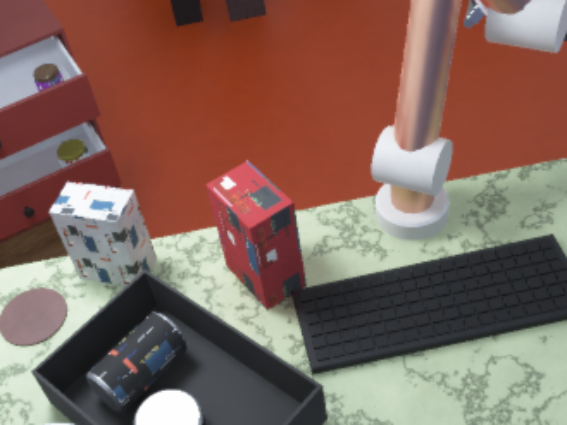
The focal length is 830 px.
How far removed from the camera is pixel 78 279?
1197 millimetres

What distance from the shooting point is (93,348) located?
1.073 meters

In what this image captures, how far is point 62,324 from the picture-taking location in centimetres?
114.1

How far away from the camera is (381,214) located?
1176mm

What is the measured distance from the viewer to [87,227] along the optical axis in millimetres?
1095
